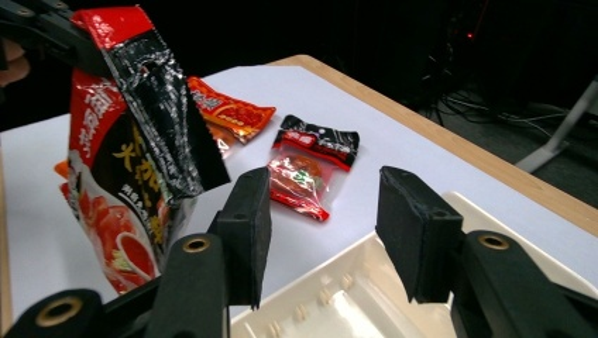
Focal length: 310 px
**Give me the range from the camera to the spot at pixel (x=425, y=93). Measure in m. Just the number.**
1.715

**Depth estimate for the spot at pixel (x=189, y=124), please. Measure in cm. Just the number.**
15.2

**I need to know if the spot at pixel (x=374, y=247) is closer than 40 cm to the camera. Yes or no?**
Yes

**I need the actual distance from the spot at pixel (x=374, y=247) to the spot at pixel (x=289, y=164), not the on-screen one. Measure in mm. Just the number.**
157

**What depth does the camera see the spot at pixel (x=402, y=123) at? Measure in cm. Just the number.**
51.3

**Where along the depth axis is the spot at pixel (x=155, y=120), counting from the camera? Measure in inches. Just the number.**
5.9

